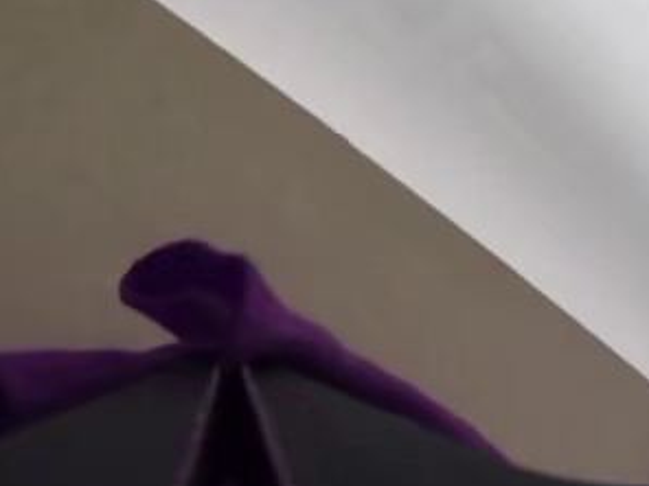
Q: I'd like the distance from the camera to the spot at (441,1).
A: 44.3 cm
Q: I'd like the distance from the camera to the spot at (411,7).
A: 44.8 cm
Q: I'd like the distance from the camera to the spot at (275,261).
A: 40.5 cm
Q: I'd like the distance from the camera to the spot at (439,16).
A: 45.2 cm
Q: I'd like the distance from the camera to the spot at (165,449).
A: 6.6 cm
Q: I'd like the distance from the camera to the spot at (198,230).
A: 37.5 cm
